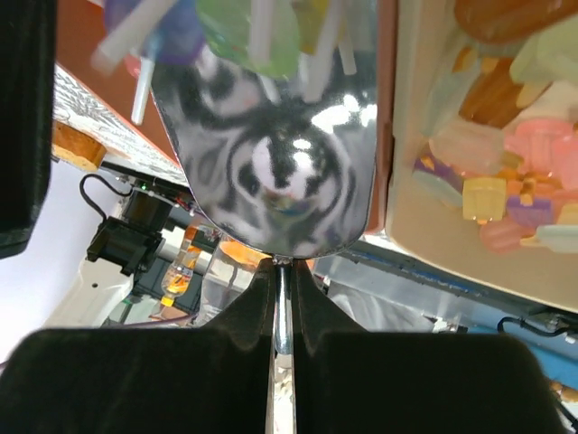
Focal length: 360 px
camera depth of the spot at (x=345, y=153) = 4.4 inches.
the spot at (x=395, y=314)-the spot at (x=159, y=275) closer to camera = The spot at (x=395, y=314).
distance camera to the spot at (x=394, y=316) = 43.1 inches.
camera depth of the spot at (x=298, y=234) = 5.2 inches.
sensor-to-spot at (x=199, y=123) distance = 4.4 inches.
